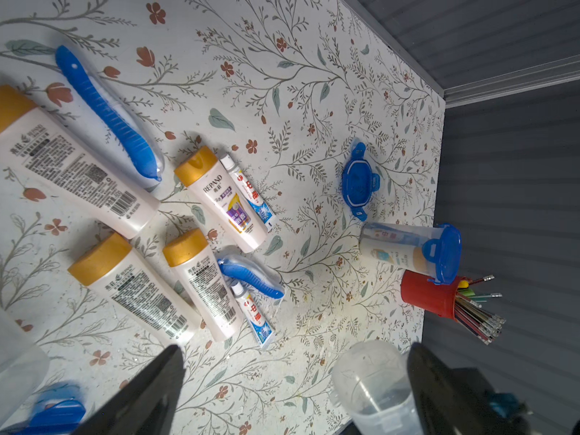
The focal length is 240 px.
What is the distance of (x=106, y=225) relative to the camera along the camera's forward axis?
21.5 centimetres

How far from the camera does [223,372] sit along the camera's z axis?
0.302m

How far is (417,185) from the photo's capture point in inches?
23.73

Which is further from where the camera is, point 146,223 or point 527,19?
point 527,19

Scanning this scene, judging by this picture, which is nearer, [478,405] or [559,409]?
[478,405]

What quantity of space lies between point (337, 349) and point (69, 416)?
37.6 centimetres

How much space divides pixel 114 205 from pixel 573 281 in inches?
33.11

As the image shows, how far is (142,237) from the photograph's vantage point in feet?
0.768

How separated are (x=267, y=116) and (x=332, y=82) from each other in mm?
141

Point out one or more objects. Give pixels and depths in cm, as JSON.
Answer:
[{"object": "closed jar", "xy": [411, 255], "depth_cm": 38.6}, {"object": "red cup", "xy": [430, 293], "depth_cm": 54.4}]

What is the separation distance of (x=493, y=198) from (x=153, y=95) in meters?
0.780

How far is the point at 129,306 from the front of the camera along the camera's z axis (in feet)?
0.690

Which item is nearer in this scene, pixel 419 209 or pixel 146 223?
pixel 146 223

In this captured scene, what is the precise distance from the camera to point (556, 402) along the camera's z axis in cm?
54.1

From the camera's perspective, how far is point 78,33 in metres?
0.193

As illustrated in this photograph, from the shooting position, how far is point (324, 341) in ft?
1.387

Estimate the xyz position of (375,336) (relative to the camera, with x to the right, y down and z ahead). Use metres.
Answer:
(0.189, 0.247, 0.536)

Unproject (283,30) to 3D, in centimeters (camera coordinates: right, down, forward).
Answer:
(-0.8, -22.5, 31.4)
